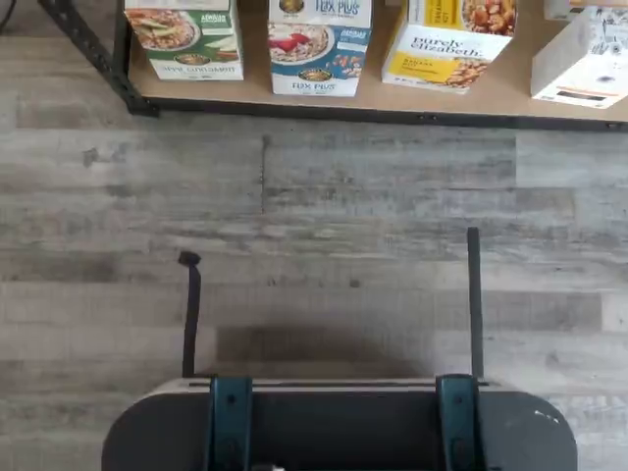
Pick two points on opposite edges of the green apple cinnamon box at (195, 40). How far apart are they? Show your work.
Real size ≈ 12.9 cm
Opposite edges: (138, 40), (240, 40)
Size in pixels = 240 - 138 = 102 px
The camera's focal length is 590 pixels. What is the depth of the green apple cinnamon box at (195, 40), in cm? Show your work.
Depth = focal length · real size / size in pixels = 590 · 12.9 / 102 = 74.6 cm
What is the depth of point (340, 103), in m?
0.91
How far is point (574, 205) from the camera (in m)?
0.99
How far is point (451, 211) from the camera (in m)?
0.98
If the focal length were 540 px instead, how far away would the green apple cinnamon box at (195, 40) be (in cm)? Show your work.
Depth = focal length · real size / size in pixels = 540 · 12.9 / 102 = 68.3 cm
